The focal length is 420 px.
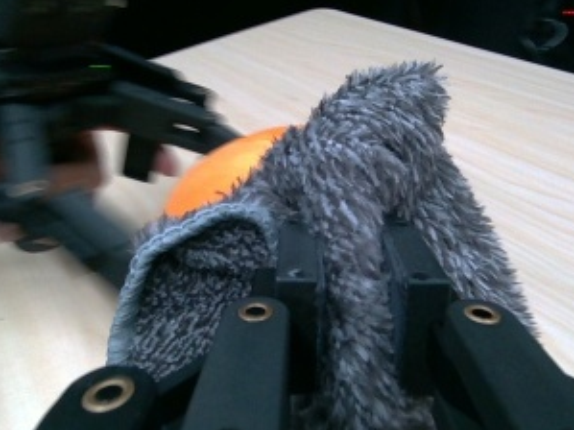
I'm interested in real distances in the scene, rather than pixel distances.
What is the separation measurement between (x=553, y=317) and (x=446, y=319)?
205 mm

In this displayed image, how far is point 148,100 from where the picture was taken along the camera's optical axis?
0.187 m

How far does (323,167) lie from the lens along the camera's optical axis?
0.090 metres

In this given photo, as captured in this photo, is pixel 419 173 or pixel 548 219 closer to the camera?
pixel 419 173

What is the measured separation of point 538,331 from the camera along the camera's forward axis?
0.222 meters

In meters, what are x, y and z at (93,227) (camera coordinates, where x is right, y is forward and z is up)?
(-0.061, 0.133, -0.004)

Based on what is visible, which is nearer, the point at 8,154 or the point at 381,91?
the point at 381,91

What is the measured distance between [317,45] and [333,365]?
55.8cm

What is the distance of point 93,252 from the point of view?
0.434 ft

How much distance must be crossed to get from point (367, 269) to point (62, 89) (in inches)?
6.00

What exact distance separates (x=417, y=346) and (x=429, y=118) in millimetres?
56

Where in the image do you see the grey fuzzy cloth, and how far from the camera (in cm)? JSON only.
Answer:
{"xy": [358, 177], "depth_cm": 8.9}

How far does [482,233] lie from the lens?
0.340 feet

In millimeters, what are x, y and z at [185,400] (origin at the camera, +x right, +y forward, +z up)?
(-16, 67, -29)

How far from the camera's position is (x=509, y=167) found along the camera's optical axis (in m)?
0.333

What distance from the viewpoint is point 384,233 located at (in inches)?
3.43

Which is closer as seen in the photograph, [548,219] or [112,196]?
[548,219]

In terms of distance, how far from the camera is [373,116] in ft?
0.315
